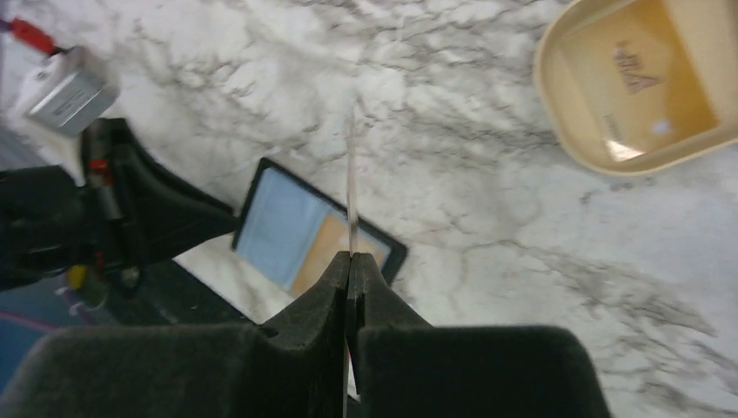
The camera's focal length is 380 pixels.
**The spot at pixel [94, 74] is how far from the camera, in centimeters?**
20.2 cm.

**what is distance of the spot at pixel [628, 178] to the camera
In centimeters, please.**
23.6 cm.

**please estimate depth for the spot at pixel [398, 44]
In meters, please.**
0.284 m.

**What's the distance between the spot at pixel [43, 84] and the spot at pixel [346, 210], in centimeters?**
20.5 cm.

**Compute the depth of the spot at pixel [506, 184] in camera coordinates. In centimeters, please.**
26.7 cm.

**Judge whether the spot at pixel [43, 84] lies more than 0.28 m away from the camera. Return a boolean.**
False

